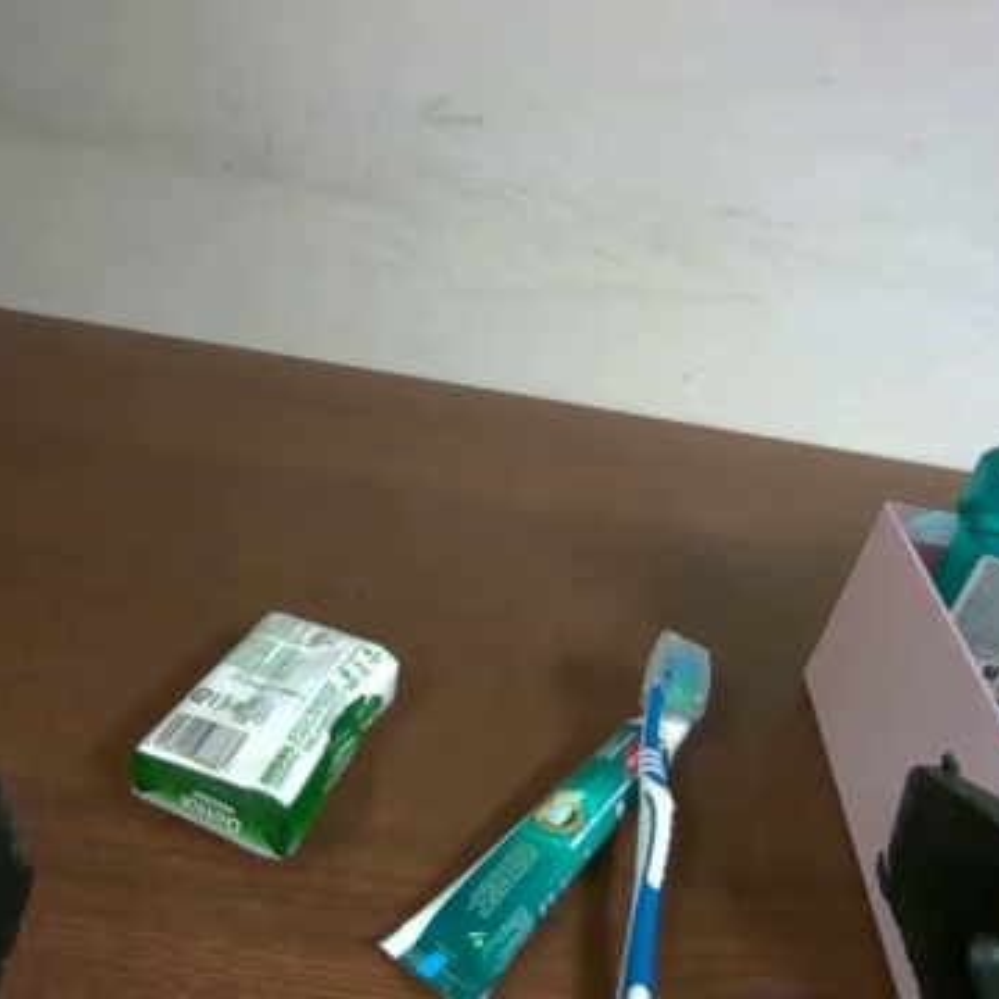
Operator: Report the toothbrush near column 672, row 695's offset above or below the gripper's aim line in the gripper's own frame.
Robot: down: 14.0 cm
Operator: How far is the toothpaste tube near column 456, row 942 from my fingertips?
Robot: 18.7 cm
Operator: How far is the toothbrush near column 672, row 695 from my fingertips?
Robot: 25.6 cm
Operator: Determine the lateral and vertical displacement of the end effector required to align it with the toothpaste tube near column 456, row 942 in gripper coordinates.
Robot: left: 0.1 cm; down: 15.4 cm
